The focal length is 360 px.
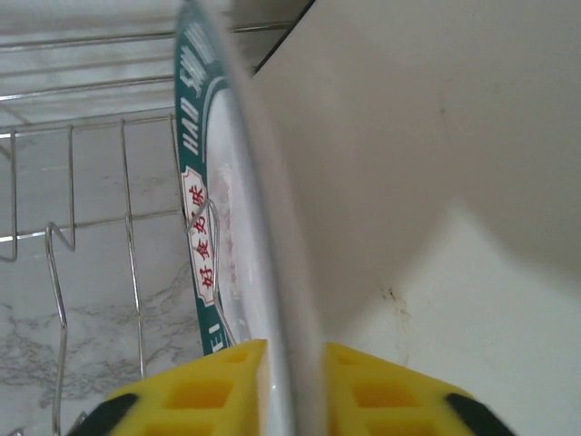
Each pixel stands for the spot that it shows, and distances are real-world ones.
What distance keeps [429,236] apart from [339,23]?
0.289ft

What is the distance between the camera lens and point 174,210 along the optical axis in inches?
9.13

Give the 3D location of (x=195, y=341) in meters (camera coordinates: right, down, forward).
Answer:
(-0.058, 0.074, 0.217)

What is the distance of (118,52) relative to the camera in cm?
18.6

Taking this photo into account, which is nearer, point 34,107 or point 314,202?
point 314,202

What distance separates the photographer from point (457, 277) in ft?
0.356

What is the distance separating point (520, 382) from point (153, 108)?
235 mm

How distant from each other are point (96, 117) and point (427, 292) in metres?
0.222

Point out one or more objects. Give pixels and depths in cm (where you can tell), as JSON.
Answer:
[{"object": "dish rack", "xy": [64, 236], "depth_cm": 22.1}, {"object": "cream plate", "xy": [436, 136], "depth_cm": 11.0}, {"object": "round white plate", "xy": [228, 228]}]

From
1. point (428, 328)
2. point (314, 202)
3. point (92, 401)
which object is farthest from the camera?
point (92, 401)

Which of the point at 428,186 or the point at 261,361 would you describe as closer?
the point at 261,361

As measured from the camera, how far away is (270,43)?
0.649ft

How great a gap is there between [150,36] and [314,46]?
9.0 cm

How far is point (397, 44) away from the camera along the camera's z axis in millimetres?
117

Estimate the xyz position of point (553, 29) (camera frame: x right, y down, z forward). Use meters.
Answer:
(0.062, -0.045, 0.083)

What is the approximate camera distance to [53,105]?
212 mm

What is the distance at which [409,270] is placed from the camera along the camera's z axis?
0.123 metres

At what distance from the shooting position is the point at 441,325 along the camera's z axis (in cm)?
11.5
